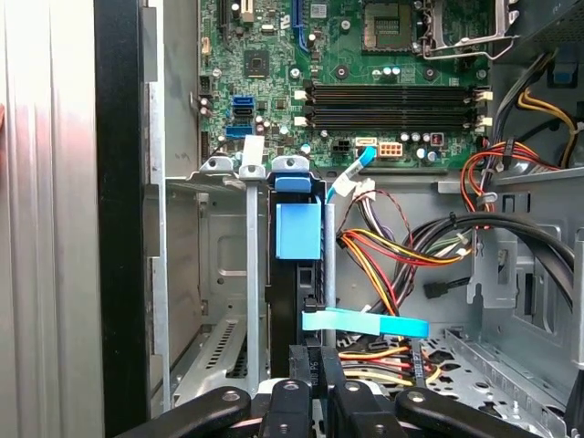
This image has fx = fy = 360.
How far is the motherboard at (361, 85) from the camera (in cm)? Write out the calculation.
Actual size ≈ 24.0 cm
Opposite edges: (200, 85), (487, 85)
Size in the image = 487 - 200 = 287 px
Distance = focal length · actual size / size in the image = 360 · 24.0 / 287 = 30.1 cm
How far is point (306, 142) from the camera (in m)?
0.303
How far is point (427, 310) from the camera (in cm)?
32.7
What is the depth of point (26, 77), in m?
0.319
